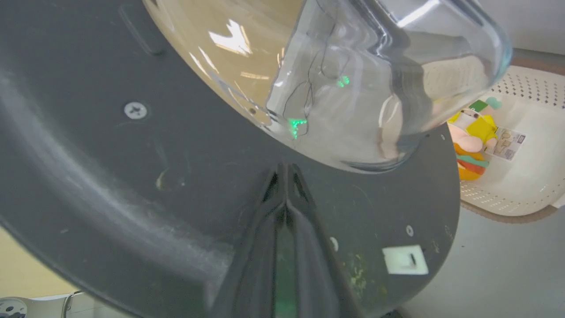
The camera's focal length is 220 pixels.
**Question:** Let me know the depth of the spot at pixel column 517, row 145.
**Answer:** ~0.40 metres

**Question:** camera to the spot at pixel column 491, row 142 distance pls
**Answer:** ~0.43 metres

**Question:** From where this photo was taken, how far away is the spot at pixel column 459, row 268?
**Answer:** ~0.46 metres

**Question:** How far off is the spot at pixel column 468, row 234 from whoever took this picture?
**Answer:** ~0.45 metres

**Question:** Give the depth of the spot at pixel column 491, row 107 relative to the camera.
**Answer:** ~0.43 metres

